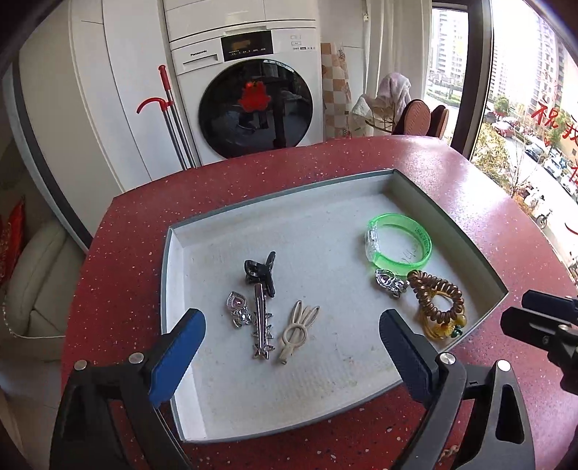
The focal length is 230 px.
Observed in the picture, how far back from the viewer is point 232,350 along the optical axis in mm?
160

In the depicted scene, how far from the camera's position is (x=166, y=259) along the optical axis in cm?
19.4

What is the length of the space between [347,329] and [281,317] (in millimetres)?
55

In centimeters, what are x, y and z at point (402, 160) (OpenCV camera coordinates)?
(20.1, -13.4, 35.0)

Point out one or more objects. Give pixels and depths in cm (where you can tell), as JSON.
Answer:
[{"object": "brown coil hair tie", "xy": [436, 294]}, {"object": "shallow grey tray", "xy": [253, 206], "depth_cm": 24.2}, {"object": "silver spiked clip", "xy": [261, 327], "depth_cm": 16.6}, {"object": "green bangle", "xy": [399, 243]}, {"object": "washing machine", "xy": [246, 78], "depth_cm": 73.4}, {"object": "window", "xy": [527, 107]}]

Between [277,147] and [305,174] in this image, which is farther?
[277,147]

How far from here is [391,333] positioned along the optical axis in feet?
0.305

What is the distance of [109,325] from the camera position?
180mm

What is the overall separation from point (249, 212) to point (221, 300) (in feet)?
0.328

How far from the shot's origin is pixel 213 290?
0.663ft

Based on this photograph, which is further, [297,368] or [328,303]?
[328,303]

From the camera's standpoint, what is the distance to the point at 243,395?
5.30 inches

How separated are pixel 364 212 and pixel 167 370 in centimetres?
24.8

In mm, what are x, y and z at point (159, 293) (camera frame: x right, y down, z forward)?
(-138, 60, 206)

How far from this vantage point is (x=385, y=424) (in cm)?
10.9

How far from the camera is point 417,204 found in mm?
241

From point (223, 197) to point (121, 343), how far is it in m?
0.232

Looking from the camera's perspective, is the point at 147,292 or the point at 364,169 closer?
the point at 147,292
